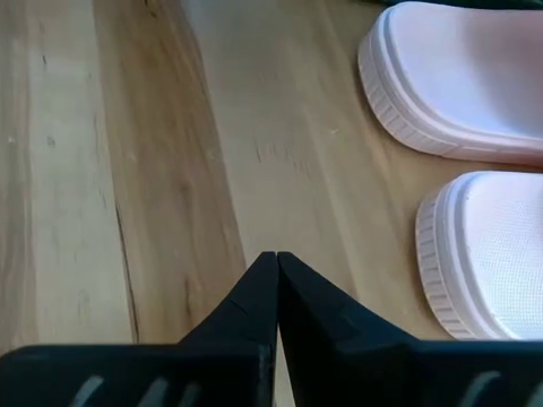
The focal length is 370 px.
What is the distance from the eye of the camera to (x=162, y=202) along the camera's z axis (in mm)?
131

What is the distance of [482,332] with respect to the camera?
0.490 ft

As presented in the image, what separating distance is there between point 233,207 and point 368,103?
9.0 cm

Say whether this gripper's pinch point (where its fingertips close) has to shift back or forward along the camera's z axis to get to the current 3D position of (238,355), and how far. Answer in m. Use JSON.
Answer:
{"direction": "back", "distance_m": 0.075}

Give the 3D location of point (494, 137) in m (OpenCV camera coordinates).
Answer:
(0.107, -0.032, 0.183)

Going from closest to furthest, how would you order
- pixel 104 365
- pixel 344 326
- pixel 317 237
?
pixel 104 365
pixel 344 326
pixel 317 237

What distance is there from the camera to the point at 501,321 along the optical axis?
0.14 meters

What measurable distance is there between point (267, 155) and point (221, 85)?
3.7 cm

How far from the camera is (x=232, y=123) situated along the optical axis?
15.2 cm

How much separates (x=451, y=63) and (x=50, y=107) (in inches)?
7.28

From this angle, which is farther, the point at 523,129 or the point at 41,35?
the point at 523,129

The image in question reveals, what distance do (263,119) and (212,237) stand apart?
58 mm

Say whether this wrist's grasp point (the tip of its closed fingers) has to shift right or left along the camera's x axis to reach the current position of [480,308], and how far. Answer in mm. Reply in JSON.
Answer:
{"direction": "right", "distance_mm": 78}

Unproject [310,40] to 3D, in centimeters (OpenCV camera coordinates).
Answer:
(1.9, -8.1, 18.3)

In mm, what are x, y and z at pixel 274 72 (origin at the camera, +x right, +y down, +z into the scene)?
(1, -60, 168)

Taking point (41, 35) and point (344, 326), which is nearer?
point (344, 326)

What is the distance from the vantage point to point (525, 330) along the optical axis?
0.15 metres

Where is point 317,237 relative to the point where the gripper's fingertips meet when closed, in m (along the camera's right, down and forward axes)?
(0.016, -0.005, 0.039)

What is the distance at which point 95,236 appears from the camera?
0.12 m

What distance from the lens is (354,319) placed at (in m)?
0.07

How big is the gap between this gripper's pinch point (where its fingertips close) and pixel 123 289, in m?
0.05

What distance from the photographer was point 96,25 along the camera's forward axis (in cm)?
14.5

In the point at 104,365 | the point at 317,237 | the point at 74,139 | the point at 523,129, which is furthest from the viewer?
the point at 523,129

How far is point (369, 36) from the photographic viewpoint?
0.606 feet

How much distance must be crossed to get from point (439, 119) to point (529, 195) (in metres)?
0.06

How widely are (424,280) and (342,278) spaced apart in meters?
0.04

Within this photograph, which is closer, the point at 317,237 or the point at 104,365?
the point at 104,365
